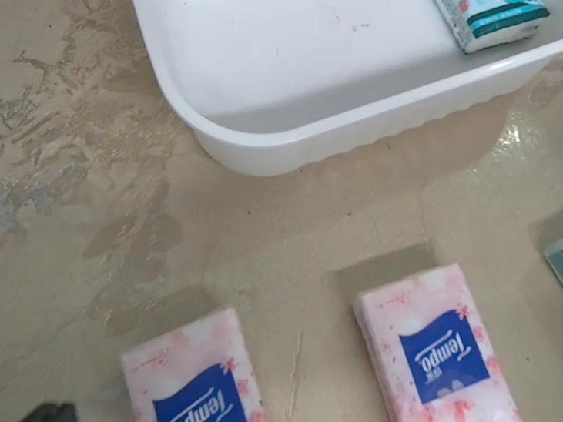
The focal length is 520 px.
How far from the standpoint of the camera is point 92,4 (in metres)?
0.32

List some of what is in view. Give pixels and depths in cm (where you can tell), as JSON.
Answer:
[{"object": "pocket tissues", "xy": [440, 373], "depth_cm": 22.6}, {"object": "storage box", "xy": [252, 124]}]

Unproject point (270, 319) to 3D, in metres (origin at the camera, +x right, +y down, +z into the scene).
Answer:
(-0.004, 0.047, 0.261)

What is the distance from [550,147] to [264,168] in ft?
0.56

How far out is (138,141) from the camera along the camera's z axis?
0.29 m

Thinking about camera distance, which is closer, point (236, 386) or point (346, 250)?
point (236, 386)

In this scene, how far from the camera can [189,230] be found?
10.79 inches

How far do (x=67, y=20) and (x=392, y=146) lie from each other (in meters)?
0.21

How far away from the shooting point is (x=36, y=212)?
27.7 centimetres

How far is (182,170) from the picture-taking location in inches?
11.19

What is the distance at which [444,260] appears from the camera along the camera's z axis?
270mm

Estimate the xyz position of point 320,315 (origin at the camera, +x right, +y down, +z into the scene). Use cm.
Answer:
(2.0, 4.6, 26.2)

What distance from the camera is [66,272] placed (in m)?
0.27

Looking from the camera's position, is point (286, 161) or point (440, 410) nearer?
point (440, 410)

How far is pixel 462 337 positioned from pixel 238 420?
99 millimetres

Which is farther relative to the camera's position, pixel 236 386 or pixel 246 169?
pixel 246 169

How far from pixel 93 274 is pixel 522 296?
21.5cm

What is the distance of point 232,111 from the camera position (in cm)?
29.3
